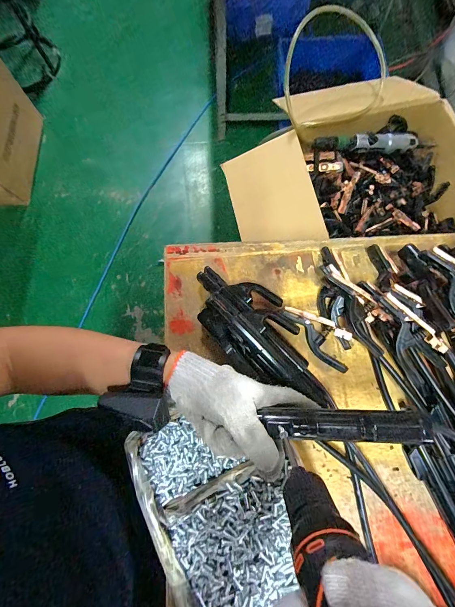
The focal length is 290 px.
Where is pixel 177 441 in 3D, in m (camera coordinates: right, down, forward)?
(-0.060, 0.164, 0.341)

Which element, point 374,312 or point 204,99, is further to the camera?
point 204,99

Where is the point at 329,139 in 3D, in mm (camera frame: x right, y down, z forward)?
(225, -364, 635)

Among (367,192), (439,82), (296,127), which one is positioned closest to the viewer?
(296,127)

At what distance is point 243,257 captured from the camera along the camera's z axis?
440 millimetres

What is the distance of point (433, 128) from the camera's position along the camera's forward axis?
66.8 centimetres

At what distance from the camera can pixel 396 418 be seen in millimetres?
271

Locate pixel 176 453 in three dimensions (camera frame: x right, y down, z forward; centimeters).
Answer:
(-6.0, 17.8, 33.9)

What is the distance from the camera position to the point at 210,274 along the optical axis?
16.14 inches

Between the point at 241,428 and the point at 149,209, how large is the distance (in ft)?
4.255

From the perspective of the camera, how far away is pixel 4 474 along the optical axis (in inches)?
8.44

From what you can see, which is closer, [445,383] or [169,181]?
[445,383]

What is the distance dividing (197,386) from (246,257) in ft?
0.736

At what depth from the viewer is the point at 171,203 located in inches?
54.65

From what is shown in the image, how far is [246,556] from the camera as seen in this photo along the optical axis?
312 millimetres

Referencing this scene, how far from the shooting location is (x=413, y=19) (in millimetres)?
1511

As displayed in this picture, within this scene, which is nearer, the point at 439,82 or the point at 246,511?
the point at 246,511

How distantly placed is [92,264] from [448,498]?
4.763ft

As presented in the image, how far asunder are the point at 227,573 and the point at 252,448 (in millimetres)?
169

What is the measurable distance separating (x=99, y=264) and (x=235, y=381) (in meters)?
1.227

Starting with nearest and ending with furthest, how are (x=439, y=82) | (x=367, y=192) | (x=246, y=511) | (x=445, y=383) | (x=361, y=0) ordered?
(x=246, y=511)
(x=445, y=383)
(x=367, y=192)
(x=439, y=82)
(x=361, y=0)

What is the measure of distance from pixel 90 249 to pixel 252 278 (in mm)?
1204

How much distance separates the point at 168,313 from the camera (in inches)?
16.69
